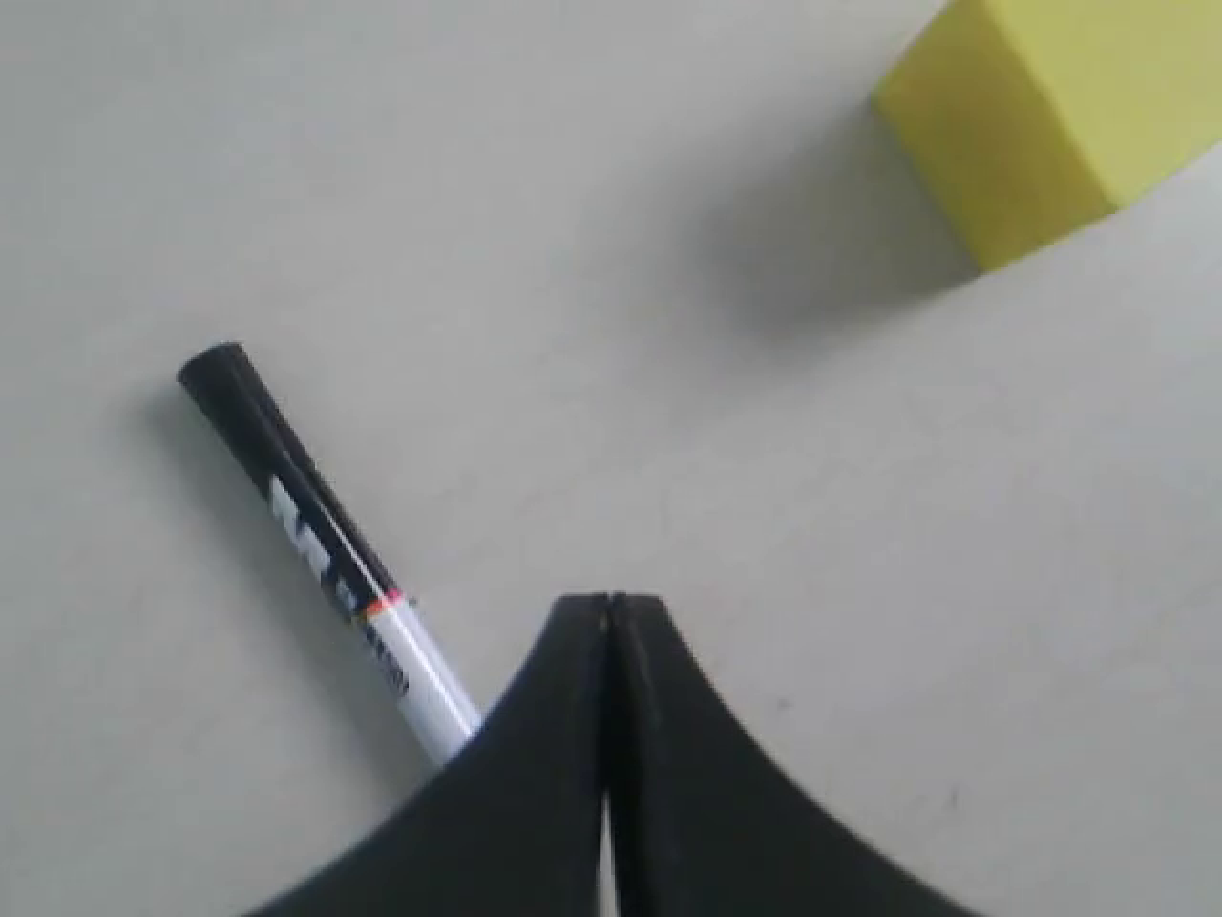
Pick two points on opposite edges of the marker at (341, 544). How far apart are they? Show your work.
True size ~ 1.4 cm
Endpoints: (310, 565), (360, 532)
Size in pixels = sqrt((360 - 310)**2 + (565 - 532)**2) = 60 px
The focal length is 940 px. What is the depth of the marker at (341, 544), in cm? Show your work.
Depth = focal length * true size / size in pixels = 940 * 1.4 / 60 = 21.9 cm
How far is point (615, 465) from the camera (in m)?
0.250
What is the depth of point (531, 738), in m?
0.083
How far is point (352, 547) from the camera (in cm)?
22.6
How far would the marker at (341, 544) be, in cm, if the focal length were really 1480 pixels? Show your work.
Depth = focal length * true size / size in pixels = 1480 * 1.4 / 60 = 34.5 cm
